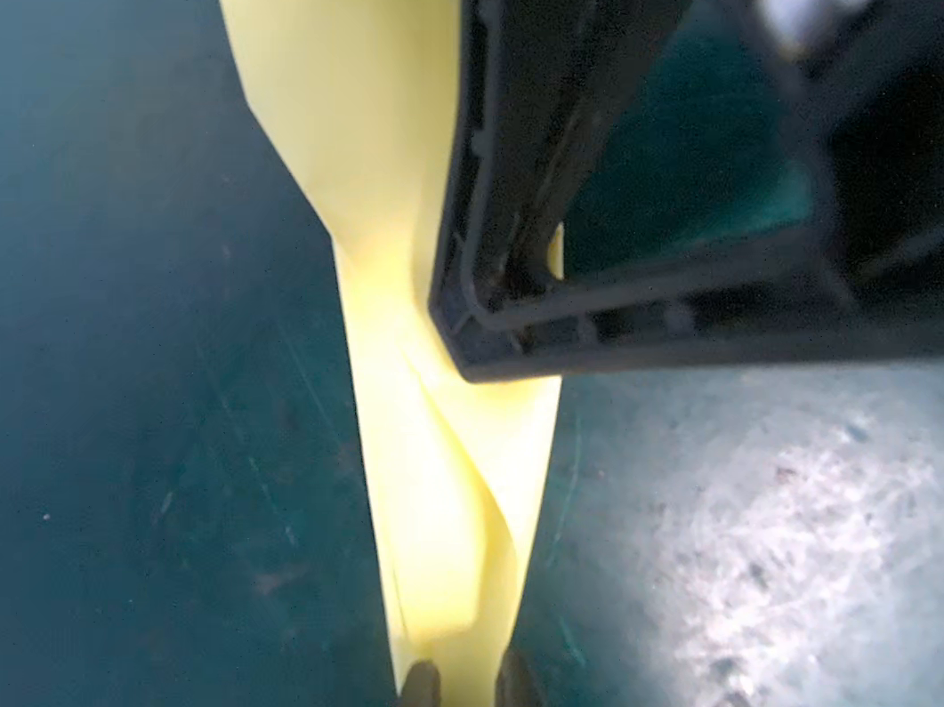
distance, fingertips to the yellow paper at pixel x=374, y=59 (inches) = 4
